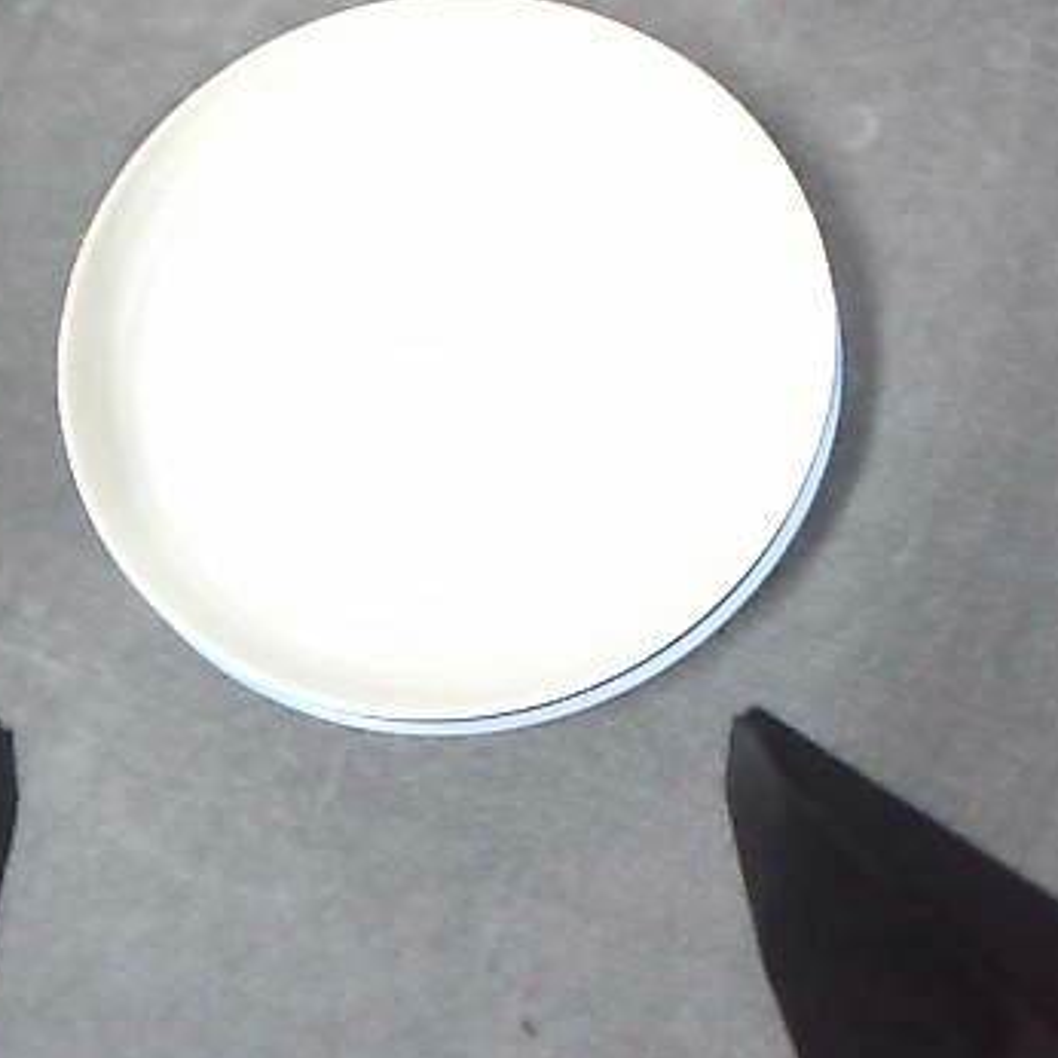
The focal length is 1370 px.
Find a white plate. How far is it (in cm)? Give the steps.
Position in the image: (454, 344)
Edges: (59, 420), (837, 309)
Size in the image = √((837 - 59)² + (420 - 309)²) = 786 px
Actual size ≈ 20.9 cm
Depth = focal length × actual size / size in the image = 1370 × 20.9 / 786 = 36.4 cm
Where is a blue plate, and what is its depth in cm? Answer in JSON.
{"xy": [799, 490], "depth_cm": 33.4}
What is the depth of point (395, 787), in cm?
35.1
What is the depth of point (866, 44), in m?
0.409
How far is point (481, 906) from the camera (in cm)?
33.5
